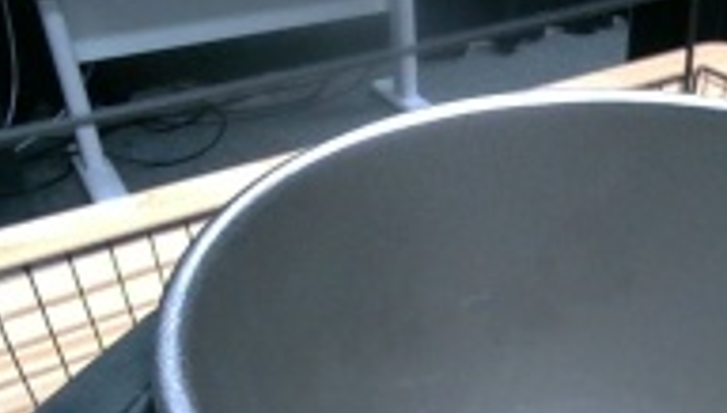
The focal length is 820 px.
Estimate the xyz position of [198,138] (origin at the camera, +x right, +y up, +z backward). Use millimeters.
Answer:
(-366, 151, -2011)

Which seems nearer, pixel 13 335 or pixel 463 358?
pixel 463 358

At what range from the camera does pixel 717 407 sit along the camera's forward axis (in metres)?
0.11

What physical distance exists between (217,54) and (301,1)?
42.4cm

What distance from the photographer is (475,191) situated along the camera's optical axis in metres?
0.11

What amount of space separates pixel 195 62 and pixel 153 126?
0.23 m

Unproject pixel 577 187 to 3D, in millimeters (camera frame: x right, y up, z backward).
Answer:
(29, 3, -110)

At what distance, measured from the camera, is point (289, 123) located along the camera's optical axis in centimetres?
205.6

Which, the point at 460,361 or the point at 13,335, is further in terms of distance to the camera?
the point at 13,335

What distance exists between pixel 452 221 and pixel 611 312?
29mm

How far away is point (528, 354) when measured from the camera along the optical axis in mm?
119

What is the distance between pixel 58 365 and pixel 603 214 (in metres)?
0.30

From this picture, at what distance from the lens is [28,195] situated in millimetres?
1832

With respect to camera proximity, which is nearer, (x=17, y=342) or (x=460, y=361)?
(x=460, y=361)

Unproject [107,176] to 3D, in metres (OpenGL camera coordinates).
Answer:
(-0.505, 0.055, -1.798)

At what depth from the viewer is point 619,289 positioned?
11.4 cm

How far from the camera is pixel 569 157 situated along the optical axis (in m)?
0.11

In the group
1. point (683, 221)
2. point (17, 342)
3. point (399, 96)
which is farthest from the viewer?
point (399, 96)

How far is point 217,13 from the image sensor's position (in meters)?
1.81

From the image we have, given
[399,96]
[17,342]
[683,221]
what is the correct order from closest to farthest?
[683,221], [17,342], [399,96]

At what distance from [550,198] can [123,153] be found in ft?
6.35

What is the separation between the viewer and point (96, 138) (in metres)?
1.84
